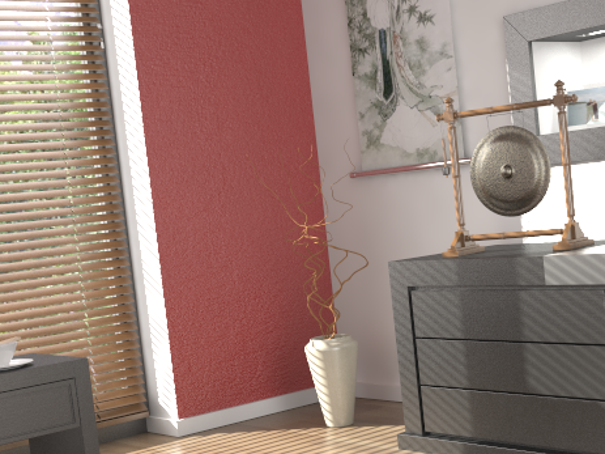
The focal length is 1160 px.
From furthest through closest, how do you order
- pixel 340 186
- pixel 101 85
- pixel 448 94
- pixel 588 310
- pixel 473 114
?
pixel 340 186 → pixel 101 85 → pixel 448 94 → pixel 473 114 → pixel 588 310

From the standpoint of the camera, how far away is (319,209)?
189 inches

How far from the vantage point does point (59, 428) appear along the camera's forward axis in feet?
11.4

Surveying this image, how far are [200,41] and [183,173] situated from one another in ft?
1.68

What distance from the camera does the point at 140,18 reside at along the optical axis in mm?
4340

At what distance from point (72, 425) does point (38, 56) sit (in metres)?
1.47

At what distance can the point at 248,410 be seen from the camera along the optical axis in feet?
14.8

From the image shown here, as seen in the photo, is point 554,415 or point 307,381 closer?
point 554,415

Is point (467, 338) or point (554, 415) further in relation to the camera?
point (467, 338)

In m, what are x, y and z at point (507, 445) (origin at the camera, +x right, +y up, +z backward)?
(0.60, -0.64, -3.36)

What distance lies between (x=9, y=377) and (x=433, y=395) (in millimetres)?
1269

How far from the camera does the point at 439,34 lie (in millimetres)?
4162

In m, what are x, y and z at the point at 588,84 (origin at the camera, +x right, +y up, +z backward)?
(0.95, 0.47, -3.82)

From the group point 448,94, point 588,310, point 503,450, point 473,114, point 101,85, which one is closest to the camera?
point 588,310

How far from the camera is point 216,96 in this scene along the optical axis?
4523 millimetres

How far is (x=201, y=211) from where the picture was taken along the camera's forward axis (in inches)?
175

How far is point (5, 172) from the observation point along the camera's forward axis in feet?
14.0

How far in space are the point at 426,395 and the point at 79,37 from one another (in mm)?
1899

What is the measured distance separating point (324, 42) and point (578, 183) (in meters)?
1.39

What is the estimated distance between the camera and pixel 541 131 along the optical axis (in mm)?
3862

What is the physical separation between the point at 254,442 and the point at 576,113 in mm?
1587

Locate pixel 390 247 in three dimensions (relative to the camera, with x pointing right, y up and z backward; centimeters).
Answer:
(34, -8, -451)

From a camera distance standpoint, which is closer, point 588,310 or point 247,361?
point 588,310
